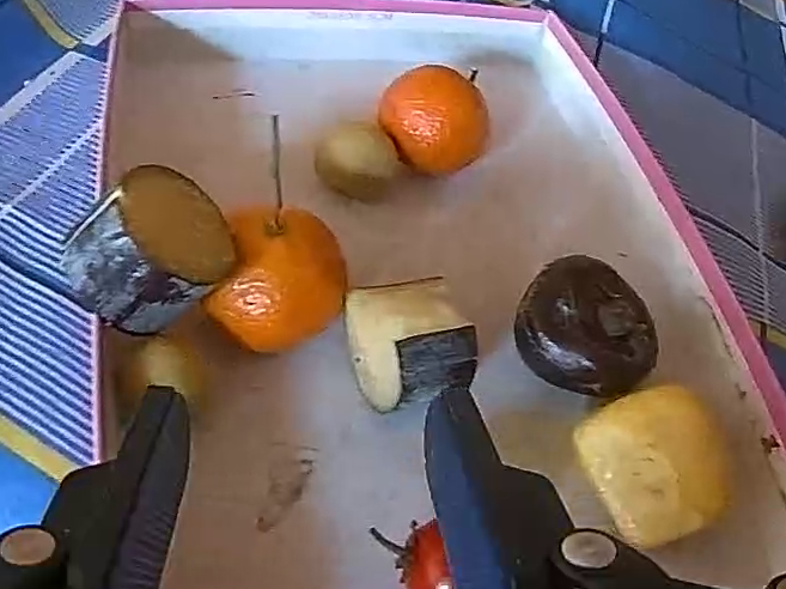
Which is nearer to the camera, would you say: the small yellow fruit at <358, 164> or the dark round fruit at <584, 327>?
Comparing the small yellow fruit at <358, 164> and the dark round fruit at <584, 327>, the smaller distance from the camera belongs to the dark round fruit.

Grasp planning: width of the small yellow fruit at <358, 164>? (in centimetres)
The width of the small yellow fruit at <358, 164> is 2.8 centimetres.

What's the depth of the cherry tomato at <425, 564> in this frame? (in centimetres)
The cherry tomato at <425, 564> lies at roughly 14.9 centimetres from the camera.

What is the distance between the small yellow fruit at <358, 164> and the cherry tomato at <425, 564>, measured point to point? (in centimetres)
The actual distance between the small yellow fruit at <358, 164> and the cherry tomato at <425, 564> is close to 13.0 centimetres.

